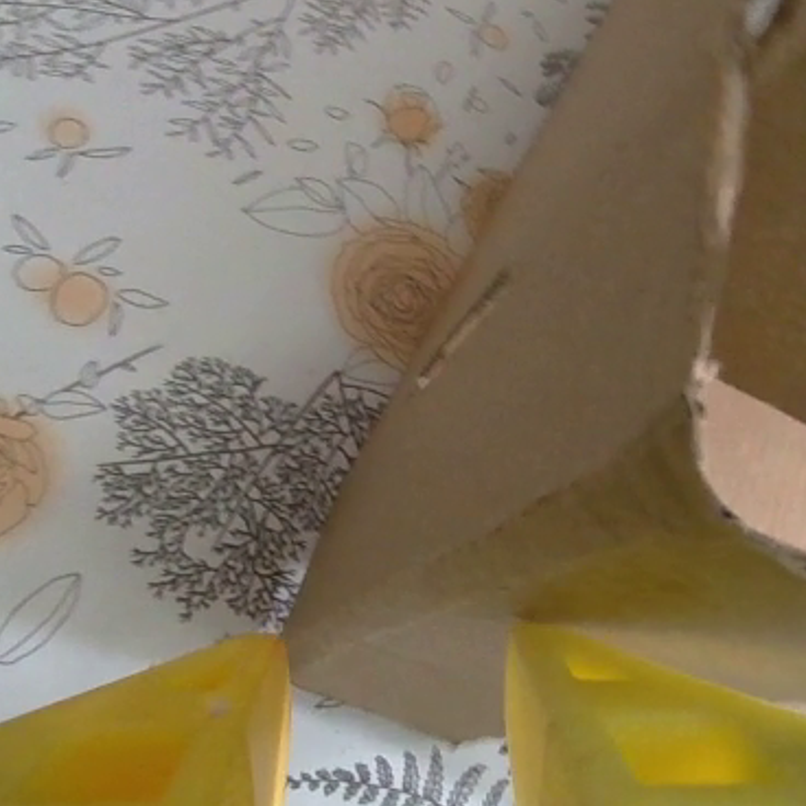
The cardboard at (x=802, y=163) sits 67 mm from the gripper's fingertips.
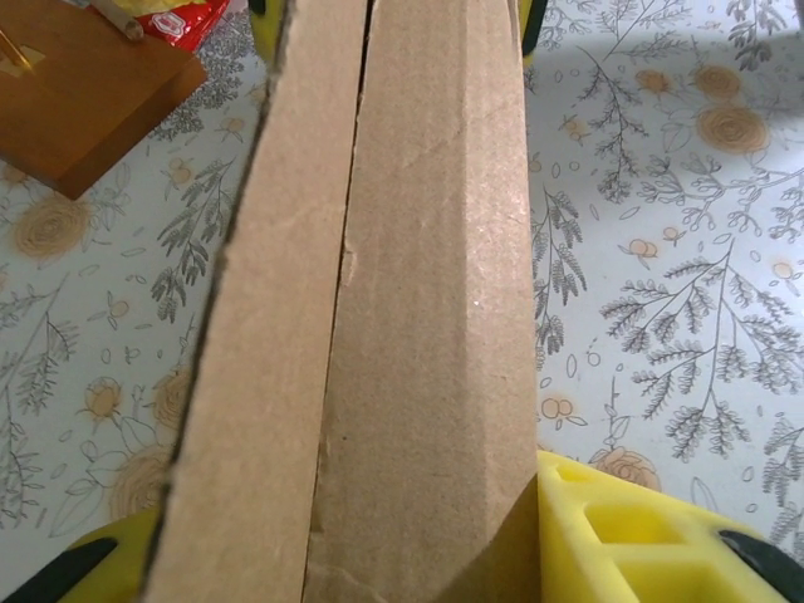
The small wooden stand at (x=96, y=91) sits 333 mm from the gripper's fingertips.
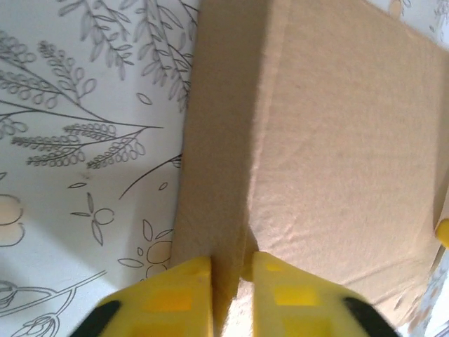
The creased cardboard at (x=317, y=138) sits 79 mm from the gripper's fingertips.
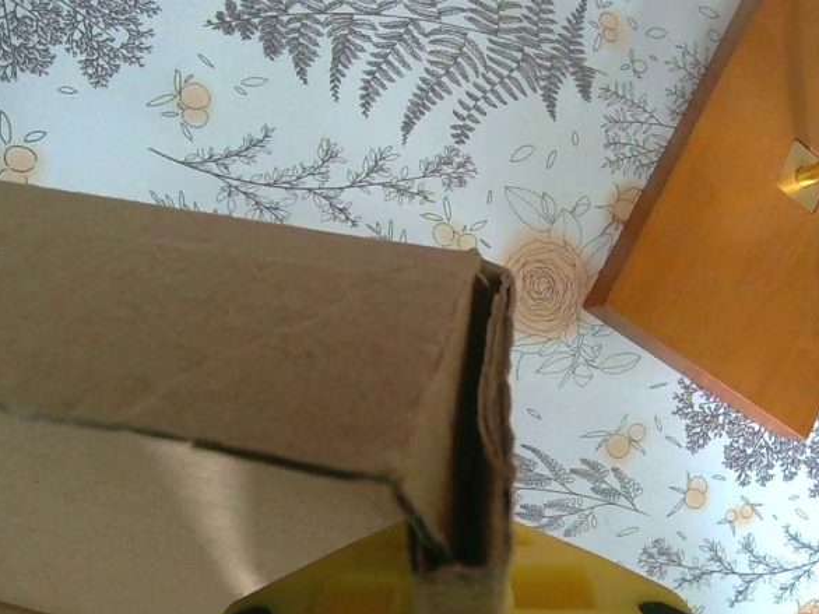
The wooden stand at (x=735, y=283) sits 200 mm from the gripper's fingertips.
